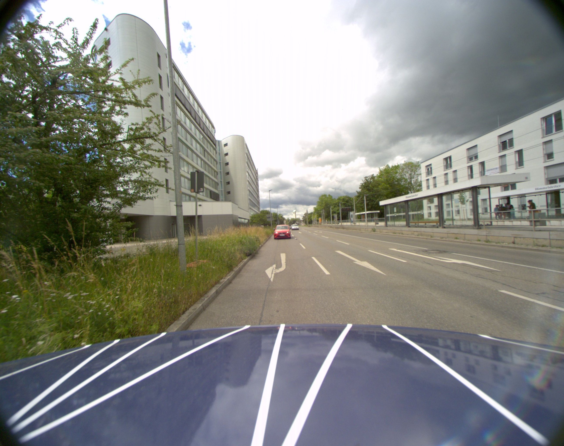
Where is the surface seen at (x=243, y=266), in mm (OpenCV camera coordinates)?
(-1480, 1547, 7364)

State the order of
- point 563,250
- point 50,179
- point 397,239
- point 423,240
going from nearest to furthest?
point 50,179 < point 563,250 < point 423,240 < point 397,239

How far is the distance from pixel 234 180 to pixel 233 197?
5.71 metres

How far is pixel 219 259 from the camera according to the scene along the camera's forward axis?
6462 mm

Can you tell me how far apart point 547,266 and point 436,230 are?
26.9 feet

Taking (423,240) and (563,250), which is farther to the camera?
(423,240)

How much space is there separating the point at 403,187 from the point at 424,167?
1321 centimetres

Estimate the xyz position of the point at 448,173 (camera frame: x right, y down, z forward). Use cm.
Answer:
(3240, -1018, 3878)

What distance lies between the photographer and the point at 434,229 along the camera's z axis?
1377 centimetres

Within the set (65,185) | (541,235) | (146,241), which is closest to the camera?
(65,185)

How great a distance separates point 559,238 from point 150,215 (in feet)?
117

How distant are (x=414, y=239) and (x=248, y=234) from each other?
11.9 metres

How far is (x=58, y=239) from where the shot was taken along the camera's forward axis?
4.60 metres

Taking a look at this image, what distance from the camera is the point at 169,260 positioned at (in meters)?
6.40

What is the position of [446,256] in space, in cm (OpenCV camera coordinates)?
(639, 123, 775)

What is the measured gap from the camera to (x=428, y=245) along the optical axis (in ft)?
36.7

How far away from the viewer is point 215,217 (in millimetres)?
35028

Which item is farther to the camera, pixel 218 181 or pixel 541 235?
pixel 218 181

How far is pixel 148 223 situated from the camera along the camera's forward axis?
92.3 ft

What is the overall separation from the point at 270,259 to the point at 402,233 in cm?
1387

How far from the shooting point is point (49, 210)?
16.7 feet

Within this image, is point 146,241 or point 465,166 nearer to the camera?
point 146,241

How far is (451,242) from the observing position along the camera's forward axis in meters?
11.7
